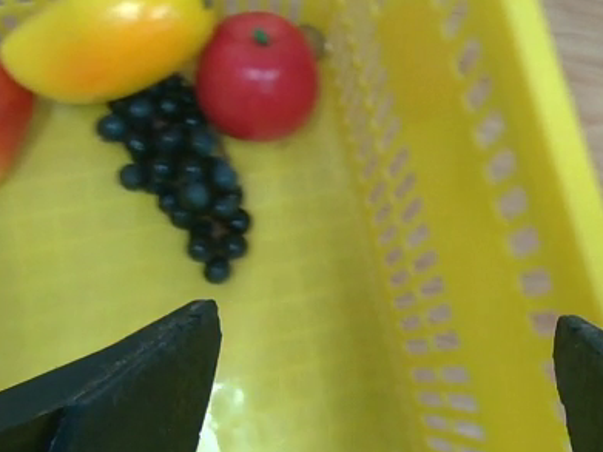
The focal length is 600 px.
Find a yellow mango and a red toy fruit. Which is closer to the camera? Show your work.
Yellow mango: at (133, 20), depth ≈ 32.3 cm
Red toy fruit: at (256, 77), depth ≈ 35.7 cm
Comparison: 32.3 < 35.7
Answer: yellow mango
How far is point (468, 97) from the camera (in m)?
0.248
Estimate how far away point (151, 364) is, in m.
0.108
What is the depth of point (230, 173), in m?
0.377
